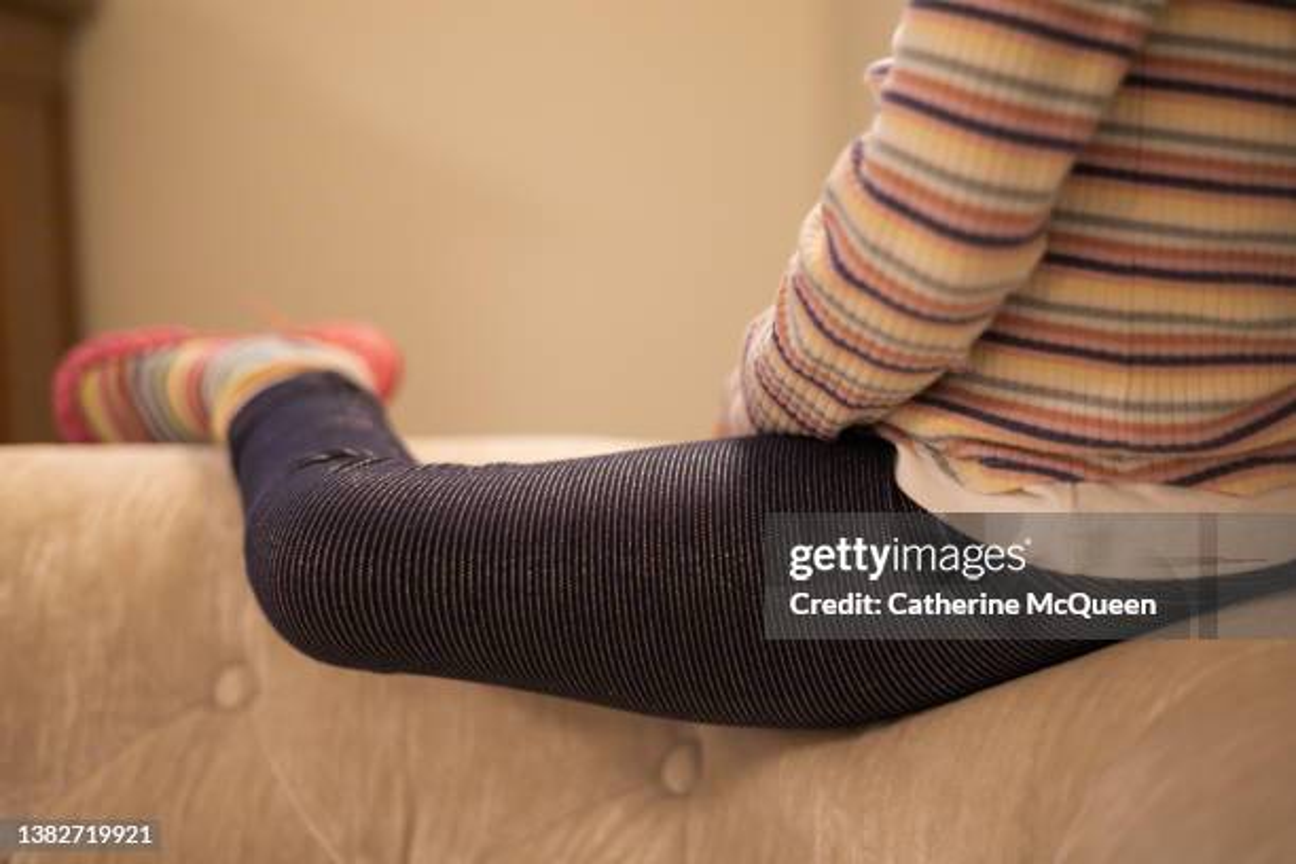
[INFO] the navy blue leggings at (574, 570) distance from lens (cm): 78.0
